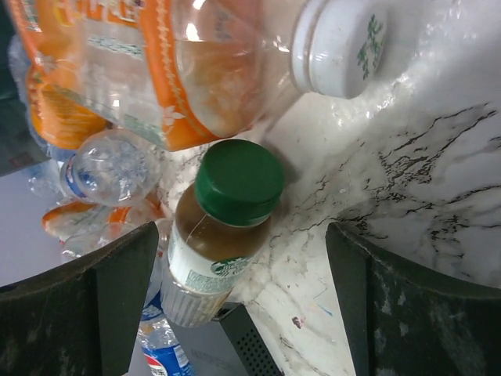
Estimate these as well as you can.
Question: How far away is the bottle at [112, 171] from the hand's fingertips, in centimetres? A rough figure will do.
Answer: 14 centimetres.

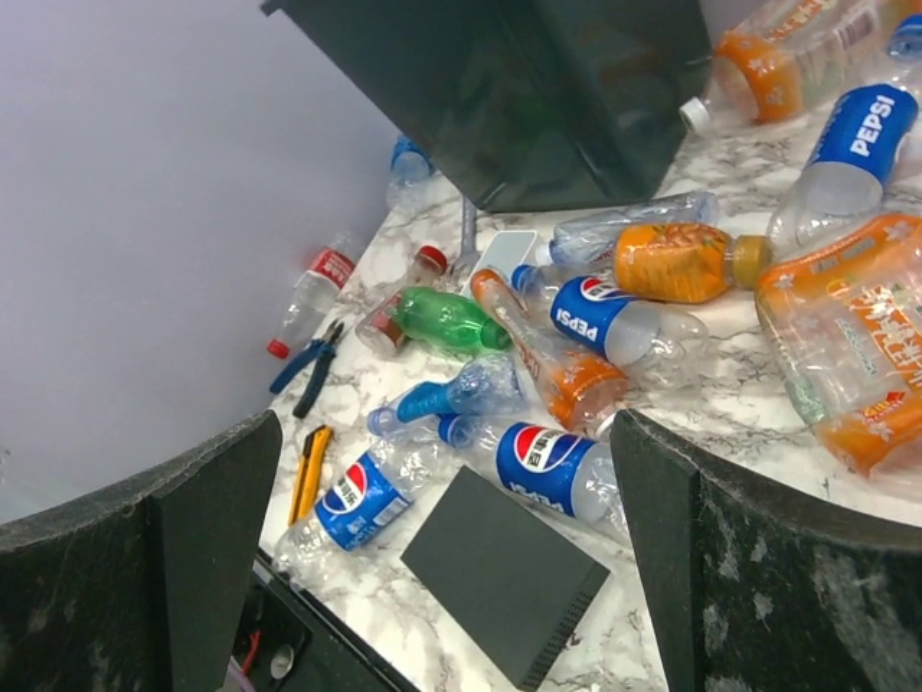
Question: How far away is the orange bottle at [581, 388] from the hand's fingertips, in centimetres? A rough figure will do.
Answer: 30 centimetres.

